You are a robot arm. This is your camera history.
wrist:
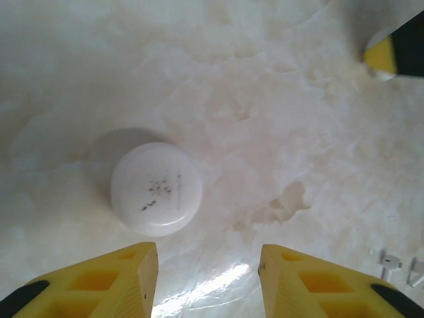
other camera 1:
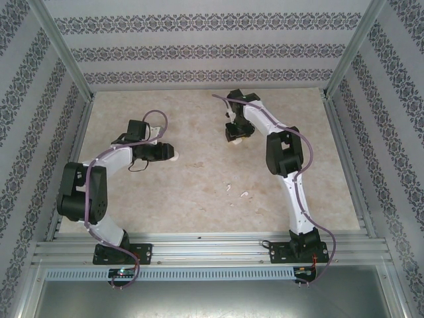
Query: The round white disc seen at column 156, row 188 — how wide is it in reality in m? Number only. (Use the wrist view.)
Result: 0.048
